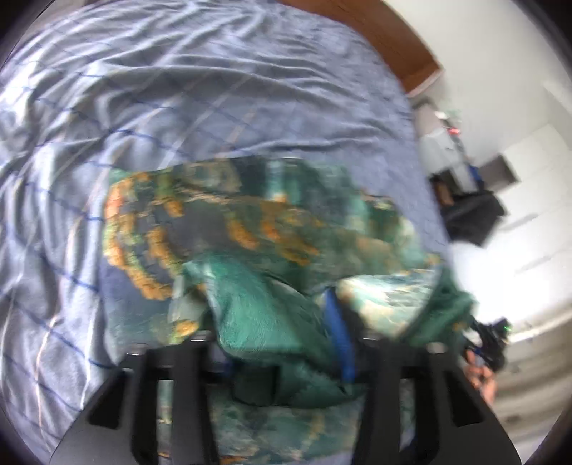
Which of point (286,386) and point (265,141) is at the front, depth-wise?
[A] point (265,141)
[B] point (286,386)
B
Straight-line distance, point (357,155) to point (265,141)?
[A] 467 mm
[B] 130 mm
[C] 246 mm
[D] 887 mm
C
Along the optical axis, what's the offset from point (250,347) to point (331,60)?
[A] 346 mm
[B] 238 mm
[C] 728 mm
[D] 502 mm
C
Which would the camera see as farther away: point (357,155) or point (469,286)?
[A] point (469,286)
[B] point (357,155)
A
